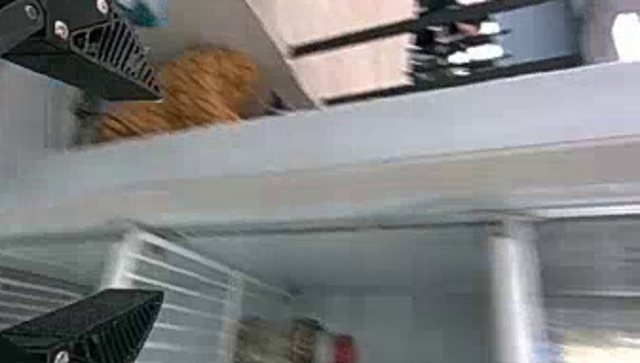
Q: Order the point at (414,257) and the point at (483,198) by distance to the camera: which is closest?
A: the point at (483,198)
Q: Depth estimate for the point at (8,354), please.
A: 96 millimetres
Q: If I'm looking through this camera, how far away is the point at (454,210)?
A: 269 millimetres
Q: What's the distance to the point at (10,4) from the camera position?
A: 103 millimetres
Q: The point at (437,162) vs the point at (386,246), which is nearer the lens?
A: the point at (437,162)
